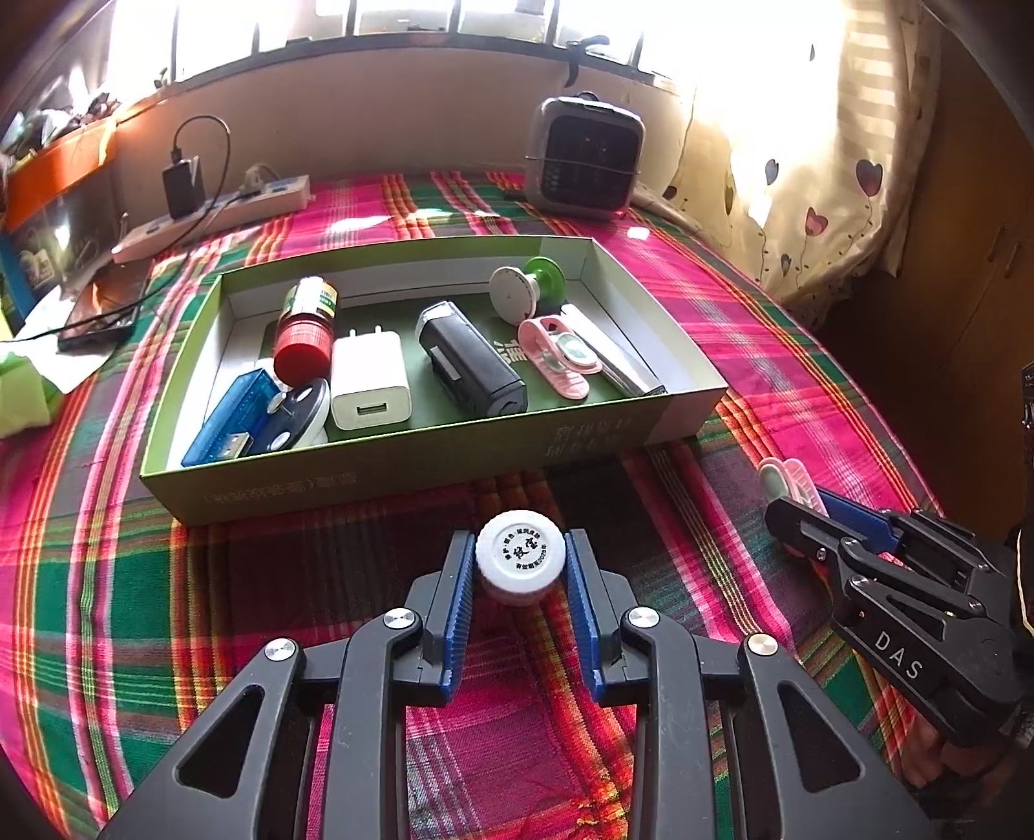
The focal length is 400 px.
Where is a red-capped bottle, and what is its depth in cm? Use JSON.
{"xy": [304, 327], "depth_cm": 15.4}
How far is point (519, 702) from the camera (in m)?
0.10
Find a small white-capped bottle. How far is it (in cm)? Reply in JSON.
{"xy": [521, 557], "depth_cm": 11.1}
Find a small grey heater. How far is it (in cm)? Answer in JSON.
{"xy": [582, 156], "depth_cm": 32.0}
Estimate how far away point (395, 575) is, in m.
0.13
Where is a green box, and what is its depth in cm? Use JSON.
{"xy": [401, 475], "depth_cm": 13.4}
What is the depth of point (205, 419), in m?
0.15
